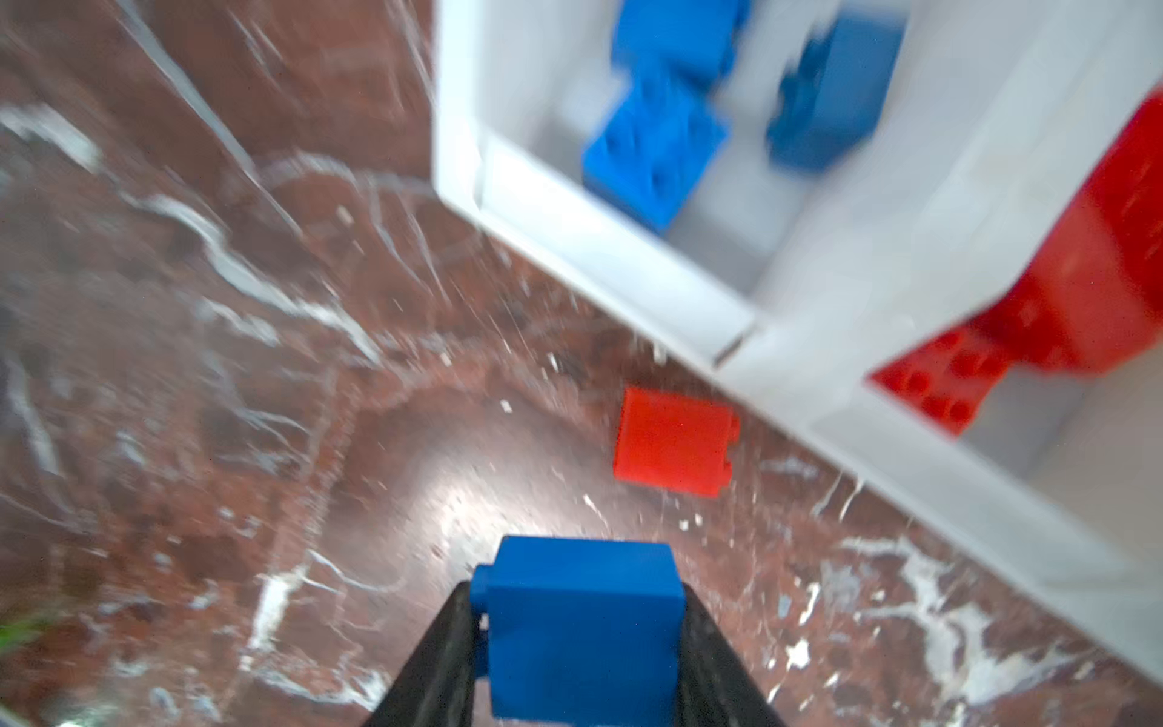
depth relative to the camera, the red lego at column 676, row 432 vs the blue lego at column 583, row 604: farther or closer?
Farther
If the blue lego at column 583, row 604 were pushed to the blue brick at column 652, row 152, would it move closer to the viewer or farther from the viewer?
Farther
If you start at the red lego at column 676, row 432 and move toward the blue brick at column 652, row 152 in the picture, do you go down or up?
Up
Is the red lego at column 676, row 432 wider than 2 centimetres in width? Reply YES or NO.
YES
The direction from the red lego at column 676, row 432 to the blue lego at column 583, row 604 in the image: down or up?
Down
